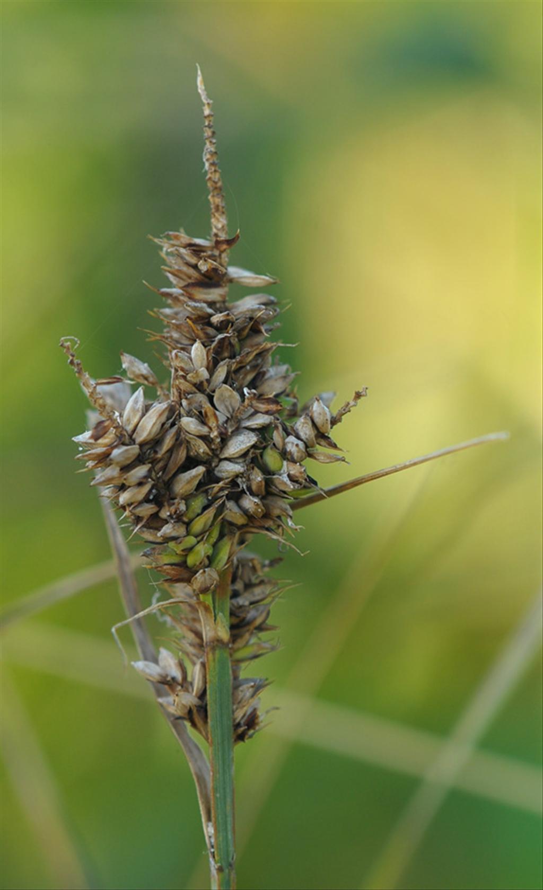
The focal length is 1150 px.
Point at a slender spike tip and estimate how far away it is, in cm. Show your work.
Location: (213, 175)
Edges: (198, 65), (224, 264)
Size in pixels = sqrt((224 - 198)^2 + (264 - 65)^2) = 201 px
Physical size: about 1.5 cm
Depth = focal length * physical size / size in pixels = 1150 * 1.5 / 201 = 8.6 cm
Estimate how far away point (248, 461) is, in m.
0.089
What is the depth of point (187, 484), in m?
0.087
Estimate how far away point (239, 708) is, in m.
0.094
